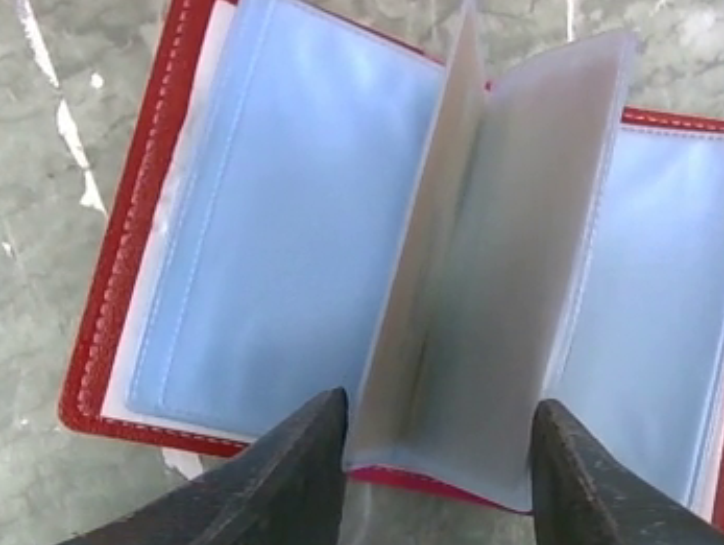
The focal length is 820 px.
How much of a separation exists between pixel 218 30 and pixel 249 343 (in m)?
0.068

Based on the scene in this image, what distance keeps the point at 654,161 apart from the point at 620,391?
5.6 cm

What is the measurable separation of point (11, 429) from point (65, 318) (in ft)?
0.079

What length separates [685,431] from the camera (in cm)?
16.8

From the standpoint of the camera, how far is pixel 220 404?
176 millimetres

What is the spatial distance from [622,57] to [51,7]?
11.8cm

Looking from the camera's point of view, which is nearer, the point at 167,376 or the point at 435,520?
the point at 167,376

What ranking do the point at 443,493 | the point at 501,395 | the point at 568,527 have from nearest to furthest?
the point at 568,527 < the point at 501,395 < the point at 443,493

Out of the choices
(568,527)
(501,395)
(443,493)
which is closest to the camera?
(568,527)

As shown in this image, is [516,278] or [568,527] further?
[516,278]

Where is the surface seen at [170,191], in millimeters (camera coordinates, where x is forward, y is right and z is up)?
(178, -39, 17)

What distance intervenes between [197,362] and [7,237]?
0.146 ft

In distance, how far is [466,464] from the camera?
0.168 m

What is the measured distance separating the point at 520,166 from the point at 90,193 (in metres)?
0.090

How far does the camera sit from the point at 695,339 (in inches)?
6.83

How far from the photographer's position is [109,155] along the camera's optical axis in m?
0.181

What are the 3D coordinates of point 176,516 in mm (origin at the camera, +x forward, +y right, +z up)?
(91, -20, -27)

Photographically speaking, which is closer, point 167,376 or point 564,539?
point 564,539

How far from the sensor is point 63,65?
18.0 cm

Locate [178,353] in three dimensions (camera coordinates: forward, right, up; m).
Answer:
(0.173, -0.037, -0.017)

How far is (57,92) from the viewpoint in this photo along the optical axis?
17.9 cm

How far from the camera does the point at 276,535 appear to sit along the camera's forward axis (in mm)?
98

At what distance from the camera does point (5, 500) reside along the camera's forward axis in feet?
0.554
